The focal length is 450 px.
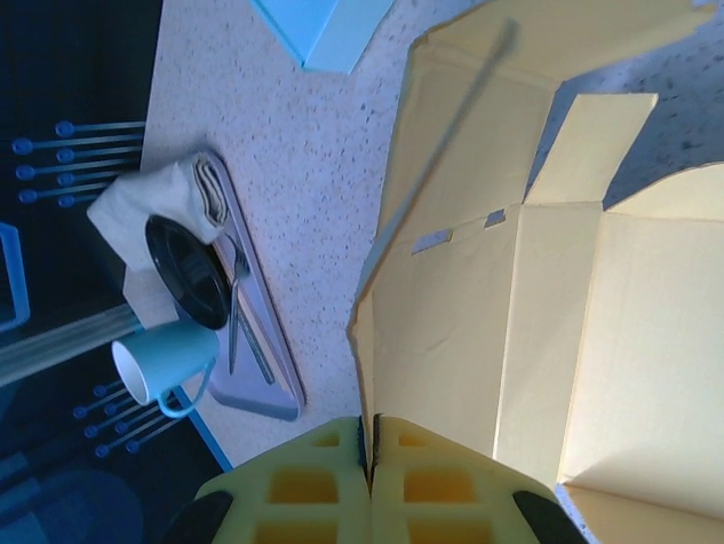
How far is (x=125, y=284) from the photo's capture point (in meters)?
0.763

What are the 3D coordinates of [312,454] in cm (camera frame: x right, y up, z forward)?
(-0.8, -3.0, 7.3)

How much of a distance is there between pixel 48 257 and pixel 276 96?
0.445m

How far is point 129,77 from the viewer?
1.555ft

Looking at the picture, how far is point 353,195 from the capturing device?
0.343 metres

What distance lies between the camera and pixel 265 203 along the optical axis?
420 millimetres

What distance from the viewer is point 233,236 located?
449 millimetres

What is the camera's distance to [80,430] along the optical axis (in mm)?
705

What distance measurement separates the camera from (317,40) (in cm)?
26.4

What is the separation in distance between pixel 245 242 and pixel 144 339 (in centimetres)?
19.1

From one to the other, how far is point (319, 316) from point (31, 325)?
0.556 meters

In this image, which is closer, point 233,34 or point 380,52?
point 380,52

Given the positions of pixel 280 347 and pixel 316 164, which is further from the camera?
pixel 280 347

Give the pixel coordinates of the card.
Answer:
(512, 284)

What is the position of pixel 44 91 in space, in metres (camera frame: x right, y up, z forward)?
(-0.307, 0.174, 0.432)

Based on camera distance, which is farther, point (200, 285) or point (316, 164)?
point (200, 285)

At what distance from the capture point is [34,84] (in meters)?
0.422

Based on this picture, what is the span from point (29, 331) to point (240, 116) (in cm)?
56.6
